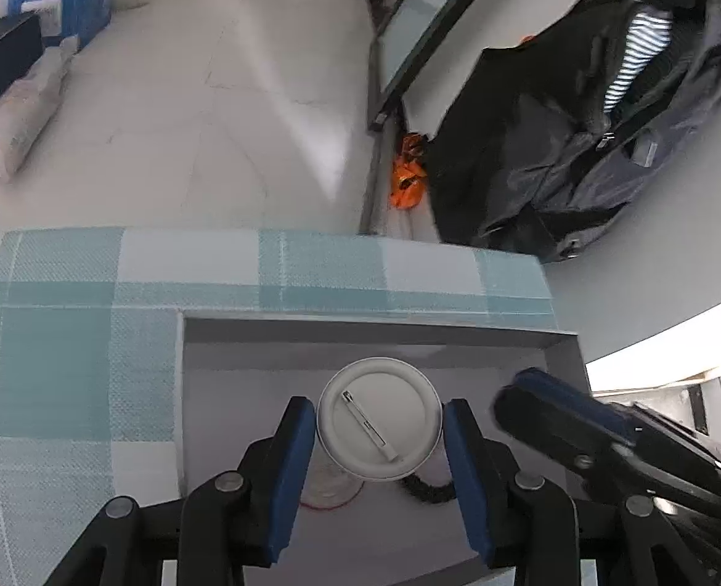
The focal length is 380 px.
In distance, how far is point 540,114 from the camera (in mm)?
306

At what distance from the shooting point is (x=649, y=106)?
248mm

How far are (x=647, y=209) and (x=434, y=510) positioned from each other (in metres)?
0.399

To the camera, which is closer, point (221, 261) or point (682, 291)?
point (221, 261)

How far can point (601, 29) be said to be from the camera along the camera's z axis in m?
0.184

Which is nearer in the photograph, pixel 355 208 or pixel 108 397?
pixel 108 397

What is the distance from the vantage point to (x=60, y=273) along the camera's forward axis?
13.8 centimetres

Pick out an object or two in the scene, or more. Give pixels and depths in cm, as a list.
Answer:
- woven checked cloth (57, 341): 12.7 cm
- white badge (377, 421): 11.8 cm
- grey tray (230, 353): 13.4 cm

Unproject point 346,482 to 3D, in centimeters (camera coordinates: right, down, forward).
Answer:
(-0.7, 8.3, 15.2)

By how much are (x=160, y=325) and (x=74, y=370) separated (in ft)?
0.151

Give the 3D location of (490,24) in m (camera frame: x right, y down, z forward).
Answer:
(0.255, -0.557, 0.603)

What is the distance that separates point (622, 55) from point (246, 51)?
1082mm

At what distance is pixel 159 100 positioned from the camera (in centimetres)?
73.9

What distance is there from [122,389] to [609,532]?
173 mm

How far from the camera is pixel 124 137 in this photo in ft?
2.160

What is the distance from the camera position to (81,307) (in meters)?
0.138

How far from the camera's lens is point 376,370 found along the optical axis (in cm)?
12.5

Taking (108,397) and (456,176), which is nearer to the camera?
(108,397)
